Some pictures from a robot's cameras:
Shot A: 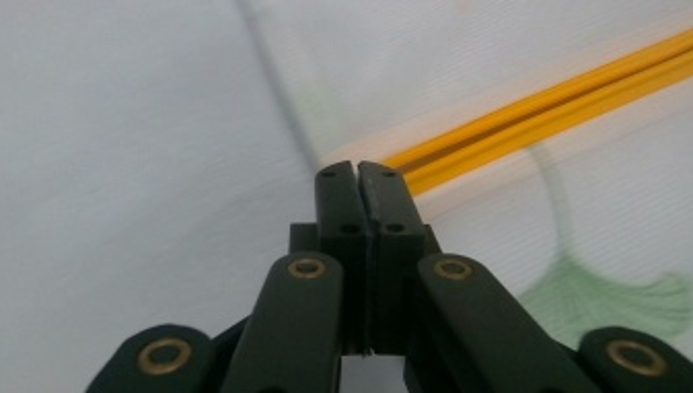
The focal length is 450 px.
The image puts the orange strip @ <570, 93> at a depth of 15.0 centimetres.
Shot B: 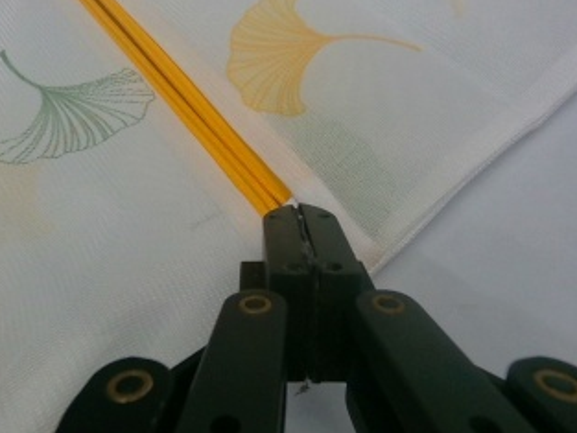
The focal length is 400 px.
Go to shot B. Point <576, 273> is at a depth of 10.6 centimetres.
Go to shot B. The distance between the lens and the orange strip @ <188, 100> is 12.6 centimetres.
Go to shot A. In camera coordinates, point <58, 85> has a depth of 13.7 centimetres.
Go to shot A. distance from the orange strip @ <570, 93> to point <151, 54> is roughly 13.7 centimetres
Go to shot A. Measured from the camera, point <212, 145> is 13.9 centimetres away.
